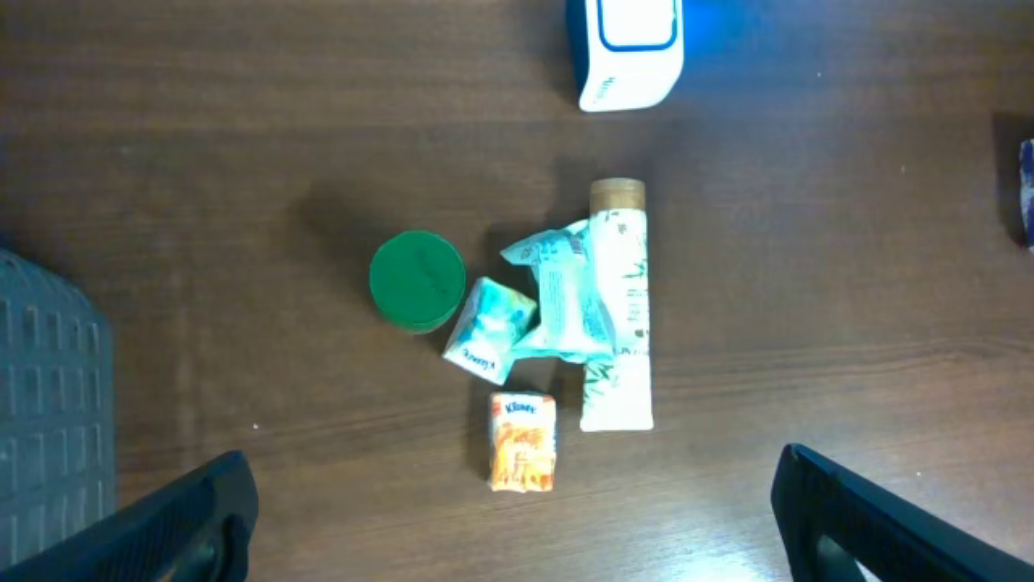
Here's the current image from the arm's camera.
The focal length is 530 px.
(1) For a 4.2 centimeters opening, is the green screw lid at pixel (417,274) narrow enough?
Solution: no
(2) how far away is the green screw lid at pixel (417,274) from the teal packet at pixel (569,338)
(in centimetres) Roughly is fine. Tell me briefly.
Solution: Close to 13 centimeters.
